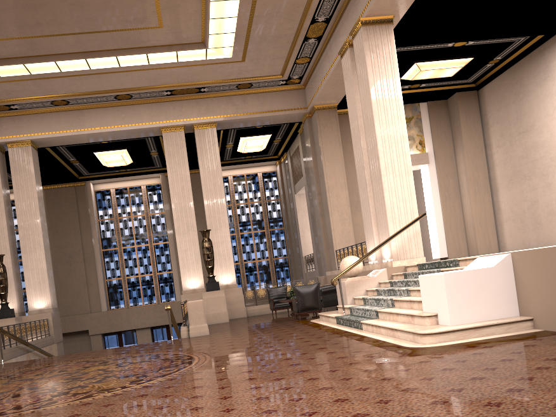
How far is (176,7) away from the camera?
522 inches

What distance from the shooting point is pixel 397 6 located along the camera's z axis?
1236cm

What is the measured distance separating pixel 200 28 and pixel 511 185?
1037 cm

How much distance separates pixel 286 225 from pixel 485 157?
9.30 metres

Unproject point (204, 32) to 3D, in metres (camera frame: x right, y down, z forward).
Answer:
(-1.87, -4.38, 14.69)

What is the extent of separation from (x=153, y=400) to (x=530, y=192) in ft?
47.6

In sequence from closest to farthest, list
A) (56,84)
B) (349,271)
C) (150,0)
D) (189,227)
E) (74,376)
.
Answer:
(74,376), (349,271), (150,0), (56,84), (189,227)

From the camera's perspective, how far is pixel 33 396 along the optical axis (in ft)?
21.4

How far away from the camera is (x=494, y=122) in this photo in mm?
18394

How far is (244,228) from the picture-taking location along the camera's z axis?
25.6 metres

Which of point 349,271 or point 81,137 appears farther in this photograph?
point 81,137

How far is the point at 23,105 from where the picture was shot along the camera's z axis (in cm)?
1713

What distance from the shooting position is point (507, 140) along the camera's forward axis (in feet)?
58.2

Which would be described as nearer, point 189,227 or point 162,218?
point 189,227

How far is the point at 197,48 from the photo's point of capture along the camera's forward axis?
15257 millimetres

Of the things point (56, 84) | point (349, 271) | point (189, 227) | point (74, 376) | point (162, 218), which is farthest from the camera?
point (162, 218)

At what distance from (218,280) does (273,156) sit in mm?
8924

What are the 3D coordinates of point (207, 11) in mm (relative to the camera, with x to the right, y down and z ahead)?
(-1627, -4467, 13434)

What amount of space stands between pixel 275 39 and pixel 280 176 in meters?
10.5

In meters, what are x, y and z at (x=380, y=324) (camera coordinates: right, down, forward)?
(1.53, 1.73, 8.25)

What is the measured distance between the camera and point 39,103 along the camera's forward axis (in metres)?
17.2

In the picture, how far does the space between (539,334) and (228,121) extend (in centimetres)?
1373
